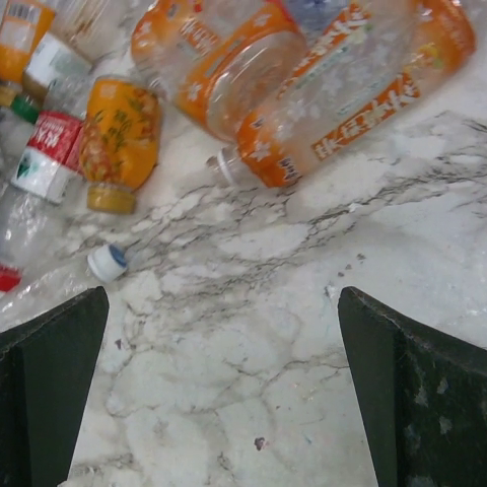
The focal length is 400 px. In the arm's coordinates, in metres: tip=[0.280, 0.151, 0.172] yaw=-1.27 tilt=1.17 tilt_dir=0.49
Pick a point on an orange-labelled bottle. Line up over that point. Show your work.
Orange-labelled bottle: at (301, 127)
Where the gripper would land: (322, 322)
Error right in the picture ≈ 0.009 m, ignoring height (the point only appears left of the landing spot because of the viewpoint)
Error up in the picture ≈ 0.126 m
Picture right, in the arm's axes = (cos(yaw), sin(yaw)) = (cos(-1.27), sin(-1.27)) = (0.296, -0.955)
Picture up, in the arm's axes = (-sin(yaw), cos(yaw)) = (0.955, 0.296)
Move = error right × picture right + error up × picture up = 0.009 × (0.296, -0.955) + 0.126 × (0.955, 0.296) = (0.123, 0.029) m
Target = tip + move = (0.280, 0.151) + (0.123, 0.029) = (0.403, 0.180) m
Distance to move = √(0.123² + 0.029²) = 0.126 m
Already lined up (within 0.02 m)? 0.126 ≥ 0.02, so no
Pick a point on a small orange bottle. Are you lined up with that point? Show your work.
Small orange bottle: at (26, 19)
Where the gripper would land: (322, 322)
Error right in the picture ≈ -0.278 m
Error up in the picture ≈ 0.329 m
Picture right, in the arm's axes = (cos(yaw), sin(yaw)) = (cos(-1.27), sin(-1.27)) = (0.296, -0.955)
Picture up, in the arm's axes = (-sin(yaw), cos(yaw)) = (0.955, 0.296)
Move = error right × picture right + error up × picture up = -0.278 × (0.296, -0.955) + 0.329 × (0.955, 0.296) = (0.232, 0.363) m
Target = tip + move = (0.280, 0.151) + (0.232, 0.363) = (0.512, 0.514) m
Distance to move = √(0.232² + 0.363²) = 0.431 m
Lined up (within 0.02 m)? 0.431 ≥ 0.02, so no
